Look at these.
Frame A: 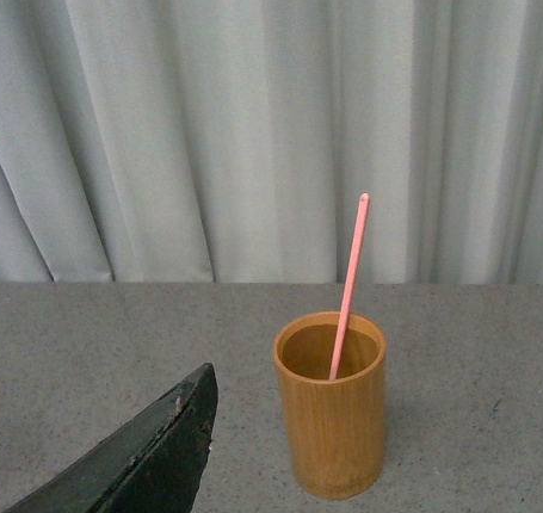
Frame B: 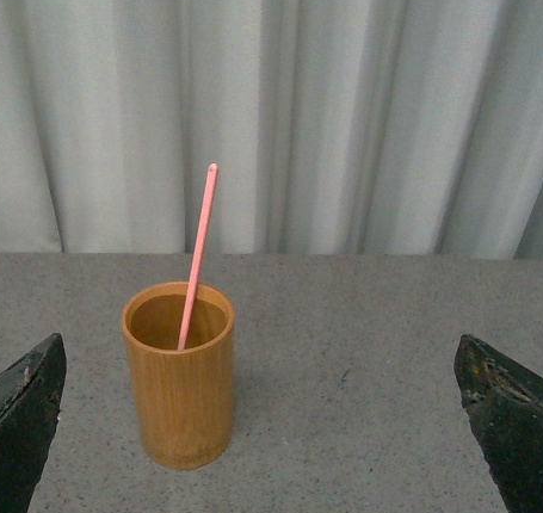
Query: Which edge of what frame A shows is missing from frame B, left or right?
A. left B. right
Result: A
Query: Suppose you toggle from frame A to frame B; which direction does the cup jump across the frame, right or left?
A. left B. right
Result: A
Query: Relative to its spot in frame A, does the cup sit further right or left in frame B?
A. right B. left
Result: B
